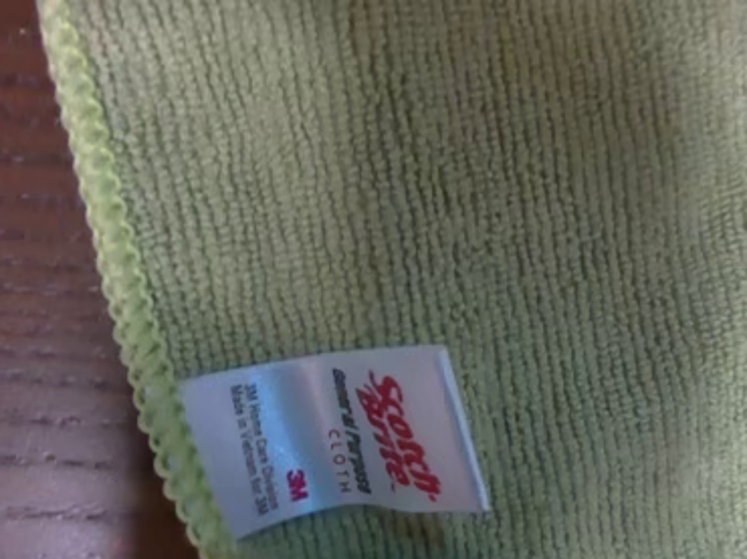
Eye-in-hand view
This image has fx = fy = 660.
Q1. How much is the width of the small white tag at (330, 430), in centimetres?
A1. My estimate is 2.1 centimetres.

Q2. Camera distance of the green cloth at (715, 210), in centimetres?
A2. Roughly 10.0 centimetres.

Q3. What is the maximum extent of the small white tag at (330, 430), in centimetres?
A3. Somewhere around 3.7 centimetres.

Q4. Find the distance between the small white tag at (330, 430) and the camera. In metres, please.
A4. Looks like 0.091 metres.

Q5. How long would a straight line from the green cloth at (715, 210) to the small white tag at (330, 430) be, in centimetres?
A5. Around 6.7 centimetres, point to point.

